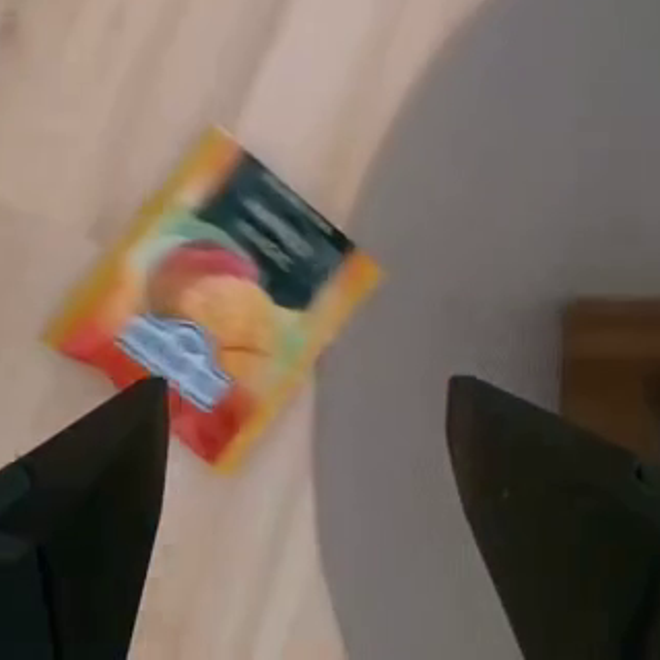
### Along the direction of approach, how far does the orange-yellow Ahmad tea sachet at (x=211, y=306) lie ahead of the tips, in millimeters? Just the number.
75

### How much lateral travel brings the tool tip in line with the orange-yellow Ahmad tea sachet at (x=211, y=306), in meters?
0.021 left

